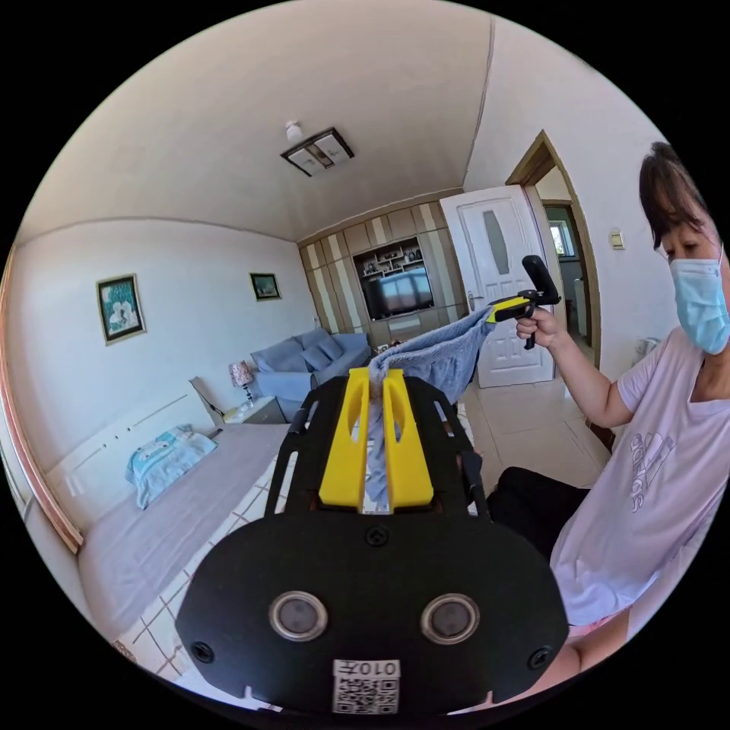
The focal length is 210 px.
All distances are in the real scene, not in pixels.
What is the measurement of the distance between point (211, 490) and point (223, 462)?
0.986 ft

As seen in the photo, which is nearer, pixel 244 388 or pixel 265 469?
pixel 265 469

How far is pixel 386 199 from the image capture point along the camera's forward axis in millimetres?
3224

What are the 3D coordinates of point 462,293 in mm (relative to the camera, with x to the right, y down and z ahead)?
(1791, -1466, 3595)

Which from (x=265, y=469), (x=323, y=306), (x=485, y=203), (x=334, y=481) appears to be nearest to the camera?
(x=334, y=481)

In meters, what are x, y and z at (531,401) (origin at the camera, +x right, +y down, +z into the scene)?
(1.741, 0.303, 1.852)

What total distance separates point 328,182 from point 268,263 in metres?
1.745

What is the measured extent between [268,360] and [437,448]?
3025 millimetres

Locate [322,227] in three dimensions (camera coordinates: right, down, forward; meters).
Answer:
(-0.920, -3.013, 3.794)

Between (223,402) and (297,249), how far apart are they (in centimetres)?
360.0

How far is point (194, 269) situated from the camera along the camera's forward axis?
201.1 centimetres

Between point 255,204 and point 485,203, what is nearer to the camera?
point 485,203

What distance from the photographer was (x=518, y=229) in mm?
1600

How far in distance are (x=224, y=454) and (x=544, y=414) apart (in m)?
2.808

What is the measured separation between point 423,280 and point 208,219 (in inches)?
152.70

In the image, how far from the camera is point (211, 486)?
1.001 meters

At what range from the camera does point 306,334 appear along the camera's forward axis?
12.521 ft

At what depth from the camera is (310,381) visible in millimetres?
2342

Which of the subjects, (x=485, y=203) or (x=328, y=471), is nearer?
(x=328, y=471)

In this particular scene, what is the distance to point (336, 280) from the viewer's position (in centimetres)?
422.0

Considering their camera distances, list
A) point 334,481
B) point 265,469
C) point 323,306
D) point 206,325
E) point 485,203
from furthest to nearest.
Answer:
1. point 323,306
2. point 206,325
3. point 485,203
4. point 265,469
5. point 334,481

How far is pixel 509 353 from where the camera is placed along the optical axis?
2164 mm

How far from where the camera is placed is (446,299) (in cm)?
378.6
